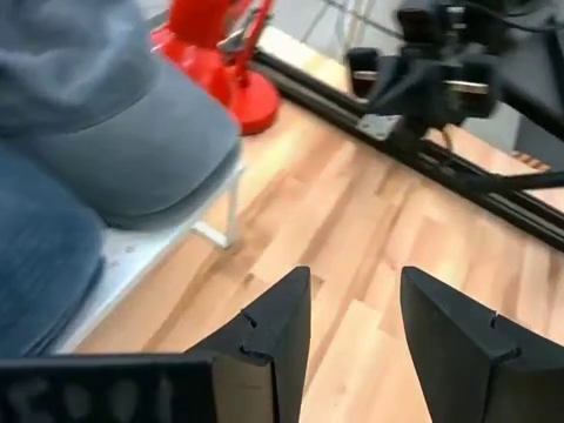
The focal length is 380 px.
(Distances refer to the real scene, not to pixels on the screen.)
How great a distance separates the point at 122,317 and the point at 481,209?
684 millimetres

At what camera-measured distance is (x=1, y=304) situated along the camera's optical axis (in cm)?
23.1

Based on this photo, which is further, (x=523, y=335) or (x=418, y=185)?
(x=418, y=185)

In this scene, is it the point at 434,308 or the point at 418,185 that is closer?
the point at 434,308

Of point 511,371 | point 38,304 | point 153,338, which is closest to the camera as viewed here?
point 511,371

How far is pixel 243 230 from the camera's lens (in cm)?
58.9

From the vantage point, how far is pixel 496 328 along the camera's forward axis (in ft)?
0.211

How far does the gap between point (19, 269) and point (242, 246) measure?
355mm

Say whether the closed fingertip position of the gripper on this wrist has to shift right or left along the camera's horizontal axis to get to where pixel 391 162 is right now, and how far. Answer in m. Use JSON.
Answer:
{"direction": "right", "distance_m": 0.207}

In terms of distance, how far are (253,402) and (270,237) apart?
0.544 meters

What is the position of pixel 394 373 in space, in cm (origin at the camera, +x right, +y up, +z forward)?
(15.7, -22.6, 51.4)

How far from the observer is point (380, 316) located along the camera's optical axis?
1.848 feet

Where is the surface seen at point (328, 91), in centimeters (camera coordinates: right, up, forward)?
(9.8, 24.9, 78.3)

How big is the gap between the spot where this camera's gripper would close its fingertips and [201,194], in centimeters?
25.0

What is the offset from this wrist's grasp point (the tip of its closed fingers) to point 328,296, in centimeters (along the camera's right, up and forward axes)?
(4.8, -10.7, 45.6)

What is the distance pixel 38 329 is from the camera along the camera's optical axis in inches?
9.36

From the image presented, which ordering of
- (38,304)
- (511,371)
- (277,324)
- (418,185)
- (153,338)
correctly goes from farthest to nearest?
1. (418,185)
2. (153,338)
3. (38,304)
4. (277,324)
5. (511,371)

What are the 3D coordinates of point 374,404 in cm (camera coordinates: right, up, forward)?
(12.1, -25.3, 48.3)

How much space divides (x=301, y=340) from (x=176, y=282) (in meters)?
0.449

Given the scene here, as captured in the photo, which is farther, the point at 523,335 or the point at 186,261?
the point at 186,261

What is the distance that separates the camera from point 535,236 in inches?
29.53

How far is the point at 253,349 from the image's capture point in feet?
0.205

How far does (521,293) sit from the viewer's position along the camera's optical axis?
0.653 meters

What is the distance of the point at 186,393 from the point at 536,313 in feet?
2.543

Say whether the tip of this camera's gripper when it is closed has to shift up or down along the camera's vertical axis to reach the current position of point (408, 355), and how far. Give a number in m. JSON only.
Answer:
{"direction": "down", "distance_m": 0.189}

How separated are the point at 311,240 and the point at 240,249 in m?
0.118

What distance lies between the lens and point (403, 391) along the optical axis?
0.501 m
